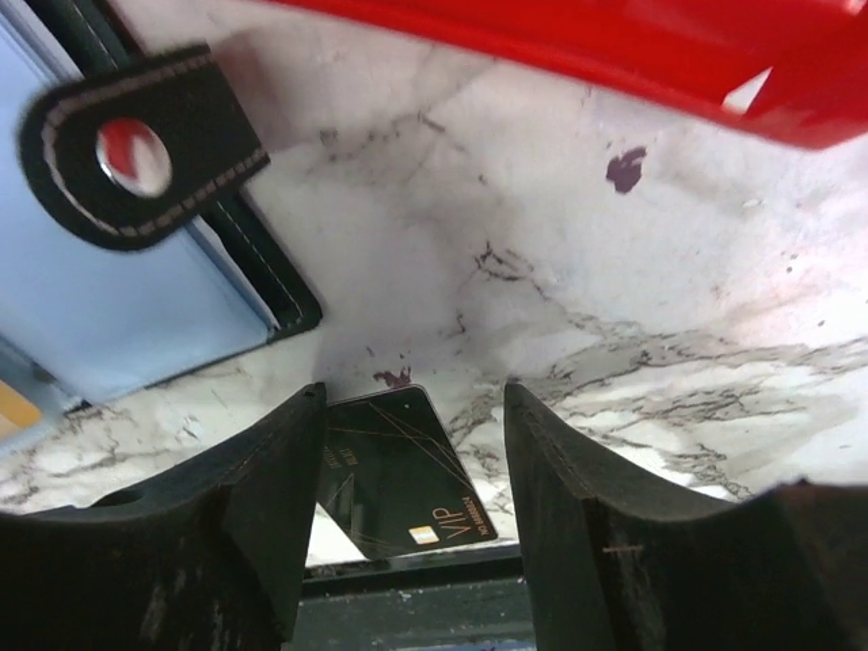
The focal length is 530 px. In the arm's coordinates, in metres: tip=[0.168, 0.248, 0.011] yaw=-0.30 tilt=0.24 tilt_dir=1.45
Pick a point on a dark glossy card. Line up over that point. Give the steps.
Dark glossy card: pixel (396, 487)
Where the gripper would land: (417, 393)
Offset right in the picture ~ -0.009 m
Offset up in the picture ~ -0.045 m
Picture right, in the arm's axes = (cos(yaw), sin(yaw)) = (cos(-0.30), sin(-0.30)) = (0.955, -0.296)
Picture up, in the arm's axes = (-sin(yaw), cos(yaw)) = (0.296, 0.955)
Move = offset right * picture right + offset up * picture up = -0.009 * (0.955, -0.296) + (-0.045) * (0.296, 0.955) = (-0.022, -0.040) m
Target = tip + move = (0.168, 0.248) + (-0.022, -0.040) = (0.146, 0.208) m
Length of the move = sqrt((-0.022)**2 + (-0.040)**2) = 0.046 m
Already lined up (within 0.02 m)? 0.046 >= 0.02, so no
